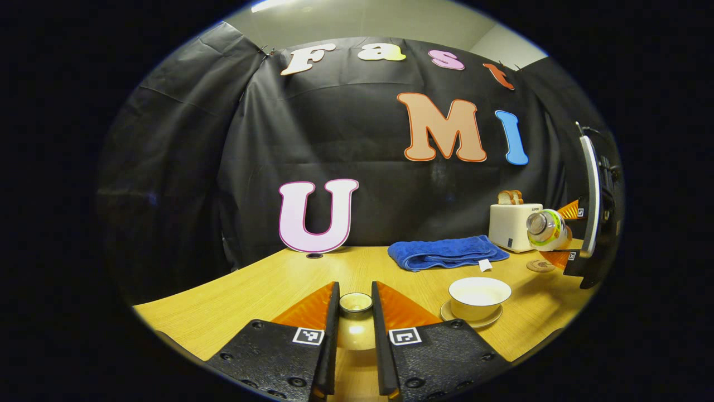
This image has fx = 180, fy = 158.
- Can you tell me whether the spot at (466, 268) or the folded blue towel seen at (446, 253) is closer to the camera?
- Looks like the spot at (466, 268).
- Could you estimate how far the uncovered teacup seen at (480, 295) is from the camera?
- Maybe 163 mm.
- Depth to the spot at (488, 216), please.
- Maybe 632 mm.
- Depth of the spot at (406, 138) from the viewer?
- 630 mm.
